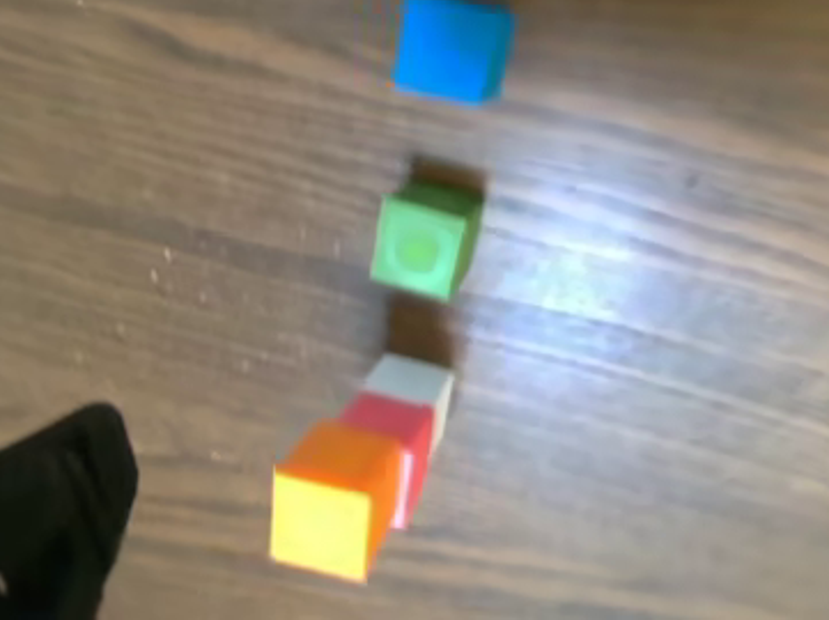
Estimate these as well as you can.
In this shot, the vertical image direction of the orange cube at x=336, y=483 with respect to the separate blue cube at x=458, y=33 is down.
For the green cube at x=432, y=210 versus the orange cube at x=336, y=483 in the camera frame, the vertical direction is up.
